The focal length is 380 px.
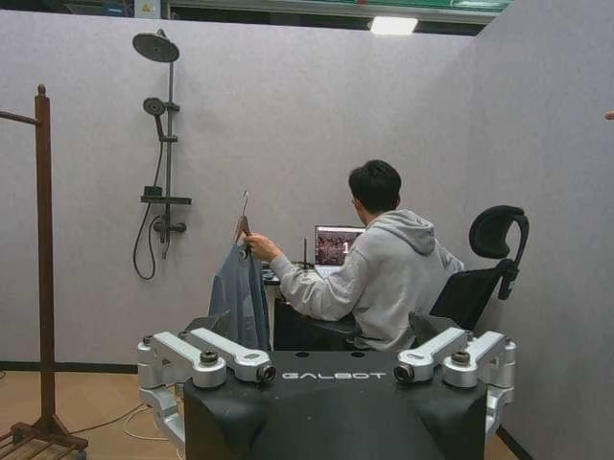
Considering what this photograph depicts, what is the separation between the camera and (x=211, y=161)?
88.88 inches

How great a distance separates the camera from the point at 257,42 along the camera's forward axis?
2.214 metres

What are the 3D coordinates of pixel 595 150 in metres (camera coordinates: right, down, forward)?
(1.035, -0.289, 1.323)

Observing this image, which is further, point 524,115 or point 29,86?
point 29,86

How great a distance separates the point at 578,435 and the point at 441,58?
199.7cm

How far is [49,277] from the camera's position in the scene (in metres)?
1.540

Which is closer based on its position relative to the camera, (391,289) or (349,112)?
(391,289)

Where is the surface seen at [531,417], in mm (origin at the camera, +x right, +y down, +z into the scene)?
(985, 799, 1607)

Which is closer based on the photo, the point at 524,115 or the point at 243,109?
the point at 524,115

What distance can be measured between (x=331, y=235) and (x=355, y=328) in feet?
3.103

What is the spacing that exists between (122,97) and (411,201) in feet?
6.040

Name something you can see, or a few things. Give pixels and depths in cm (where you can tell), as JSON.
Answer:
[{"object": "black shower stand", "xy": [169, 146], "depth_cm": 220.5}, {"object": "counter", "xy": [271, 280]}, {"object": "garment", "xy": [240, 292], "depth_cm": 118.4}, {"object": "clothes rack", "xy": [43, 259], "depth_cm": 151.1}]

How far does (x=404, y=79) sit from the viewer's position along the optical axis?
224.8 centimetres

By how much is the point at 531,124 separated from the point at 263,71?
145.6 cm

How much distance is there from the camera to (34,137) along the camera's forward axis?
221.0 cm

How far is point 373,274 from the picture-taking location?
1.232 meters

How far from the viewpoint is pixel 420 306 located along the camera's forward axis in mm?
1218

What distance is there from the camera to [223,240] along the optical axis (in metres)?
2.291
